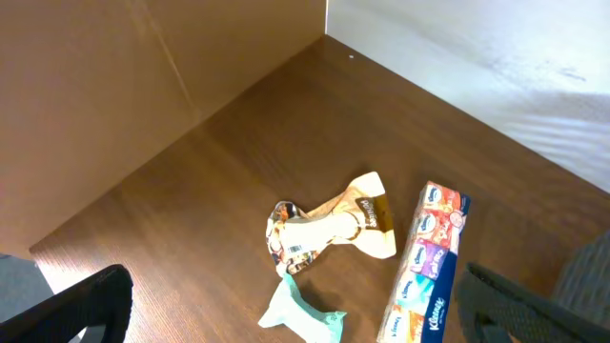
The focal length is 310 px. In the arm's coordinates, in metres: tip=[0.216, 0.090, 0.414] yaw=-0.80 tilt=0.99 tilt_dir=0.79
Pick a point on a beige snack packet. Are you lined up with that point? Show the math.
Beige snack packet: pixel (350, 220)
Where the gripper would land if lowered straight down: (309, 340)
Offset right in the picture ≈ 0.067 m
Offset up in the picture ≈ 0.176 m
Picture right, in the arm's axes = (cos(yaw), sin(yaw)) = (cos(-0.80), sin(-0.80)) = (0.697, -0.717)
Picture up, in the arm's axes = (-sin(yaw), cos(yaw)) = (0.717, 0.697)
Move = offset right · picture right + offset up · picture up = 0.067 · (0.697, -0.717) + 0.176 · (0.717, 0.697) = (0.173, 0.075) m
New position = tip + move = (0.216, 0.090) + (0.173, 0.075) = (0.389, 0.165) m
Distance to move = √(0.173² + 0.075²) = 0.189 m
Lined up (within 0.02 m)? 0.189 ≥ 0.02, so no
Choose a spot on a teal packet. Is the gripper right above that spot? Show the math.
Teal packet: pixel (316, 325)
Where the gripper would land if lowered straight down: (309, 340)
Offset right in the picture ≈ 0.010 m
Offset up in the picture ≈ 0.017 m
Picture right, in the arm's axes = (cos(yaw), sin(yaw)) = (cos(-0.80), sin(-0.80)) = (0.697, -0.717)
Picture up, in the arm's axes = (-sin(yaw), cos(yaw)) = (0.717, 0.697)
Move = offset right · picture right + offset up · picture up = 0.010 · (0.697, -0.717) + 0.017 · (0.717, 0.697) = (0.019, 0.005) m
New position = tip + move = (0.216, 0.090) + (0.019, 0.005) = (0.235, 0.095) m
Distance to move = √(0.019² + 0.005²) = 0.01965 m
Lined up (within 0.02 m)? 0.01965 < 0.02, so yes
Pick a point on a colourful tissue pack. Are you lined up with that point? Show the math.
Colourful tissue pack: pixel (417, 306)
Where the gripper would land if lowered straight down: (309, 340)
Offset right in the picture ≈ 0.151 m
Offset up in the picture ≈ 0.041 m
Picture right, in the arm's axes = (cos(yaw), sin(yaw)) = (cos(-0.80), sin(-0.80)) = (0.697, -0.717)
Picture up, in the arm's axes = (-sin(yaw), cos(yaw)) = (0.717, 0.697)
Move = offset right · picture right + offset up · picture up = 0.151 · (0.697, -0.717) + 0.041 · (0.717, 0.697) = (0.135, -0.080) m
New position = tip + move = (0.216, 0.090) + (0.135, -0.080) = (0.351, 0.010) m
Distance to move = √(0.135² + (-0.080)²) = 0.157 m
Lined up (within 0.02 m)? 0.157 ≥ 0.02, so no
